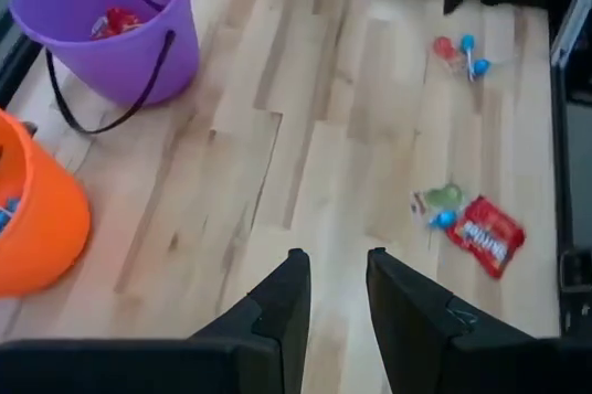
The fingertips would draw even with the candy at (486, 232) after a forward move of 28.4 centimeters.
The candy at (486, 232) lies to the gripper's right.
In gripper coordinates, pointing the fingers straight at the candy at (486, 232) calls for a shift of 19.9 centimeters to the right and 12.0 centimeters down.
